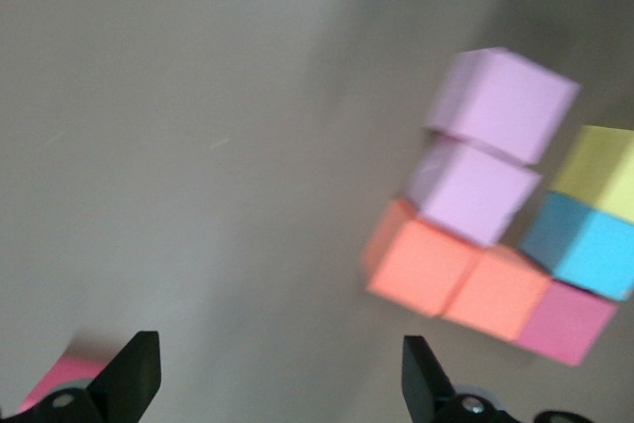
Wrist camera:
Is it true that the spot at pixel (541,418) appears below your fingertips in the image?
yep
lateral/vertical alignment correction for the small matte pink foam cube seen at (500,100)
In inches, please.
right 5.5 inches, then up 4.7 inches
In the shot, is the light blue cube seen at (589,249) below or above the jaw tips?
above
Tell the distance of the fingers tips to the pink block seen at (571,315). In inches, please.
about 10.5 inches
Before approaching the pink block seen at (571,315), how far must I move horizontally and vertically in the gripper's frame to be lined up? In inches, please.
right 8.5 inches, then down 1.6 inches
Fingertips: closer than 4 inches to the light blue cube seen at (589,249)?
nope
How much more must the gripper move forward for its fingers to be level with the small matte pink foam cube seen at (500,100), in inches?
about 4.8 inches
